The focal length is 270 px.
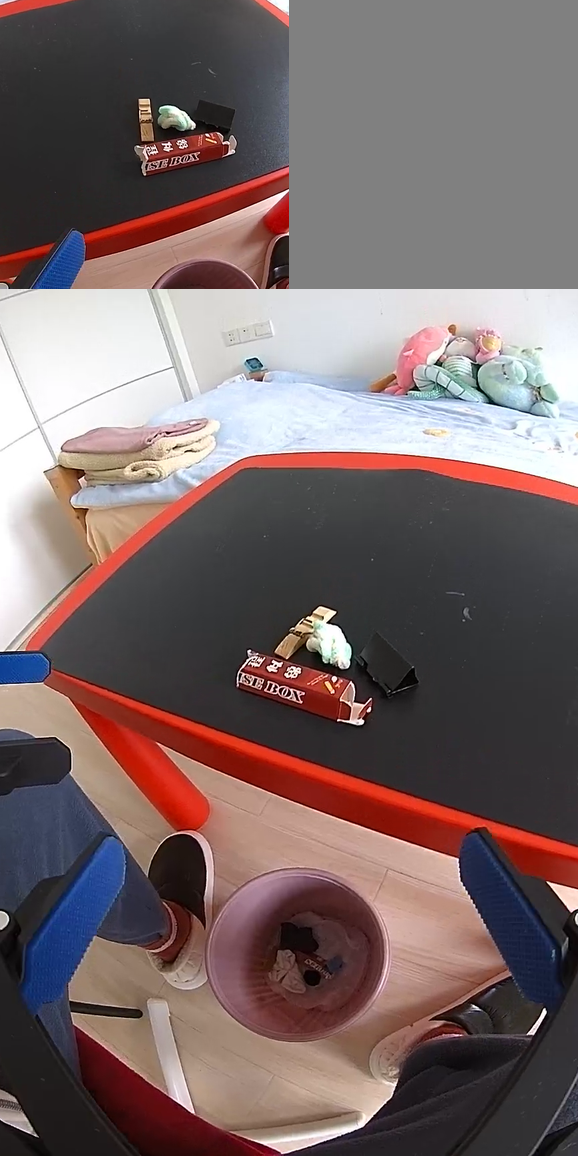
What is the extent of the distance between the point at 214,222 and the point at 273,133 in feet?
1.574

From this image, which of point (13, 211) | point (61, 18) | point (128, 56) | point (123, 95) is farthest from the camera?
point (61, 18)

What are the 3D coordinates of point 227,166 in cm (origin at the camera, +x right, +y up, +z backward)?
(7.7, -2.1, -24.6)

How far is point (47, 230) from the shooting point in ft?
0.666

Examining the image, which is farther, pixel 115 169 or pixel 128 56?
pixel 128 56

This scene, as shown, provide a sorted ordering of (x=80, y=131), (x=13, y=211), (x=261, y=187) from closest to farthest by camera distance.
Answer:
(x=13, y=211) → (x=261, y=187) → (x=80, y=131)

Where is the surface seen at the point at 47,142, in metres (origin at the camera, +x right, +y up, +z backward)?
(-0.096, 0.003, -0.257)

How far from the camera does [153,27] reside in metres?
0.402

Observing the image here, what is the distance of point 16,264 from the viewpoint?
0.192 m

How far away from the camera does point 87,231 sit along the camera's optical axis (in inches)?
8.04

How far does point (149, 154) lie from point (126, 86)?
0.110 m

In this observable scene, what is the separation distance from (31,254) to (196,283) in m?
0.453

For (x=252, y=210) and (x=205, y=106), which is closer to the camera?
(x=205, y=106)

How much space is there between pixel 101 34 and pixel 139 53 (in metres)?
0.078

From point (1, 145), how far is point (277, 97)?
1.079ft

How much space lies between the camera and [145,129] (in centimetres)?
26.5

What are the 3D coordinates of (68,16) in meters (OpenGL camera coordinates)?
(-0.138, 0.219, -0.422)

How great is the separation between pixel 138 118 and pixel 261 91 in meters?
0.165

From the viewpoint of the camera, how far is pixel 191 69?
0.336 m

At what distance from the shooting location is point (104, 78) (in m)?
0.318

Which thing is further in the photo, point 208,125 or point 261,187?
point 208,125

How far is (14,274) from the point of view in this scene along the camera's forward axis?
20.2 centimetres

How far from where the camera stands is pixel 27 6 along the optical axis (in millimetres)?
455
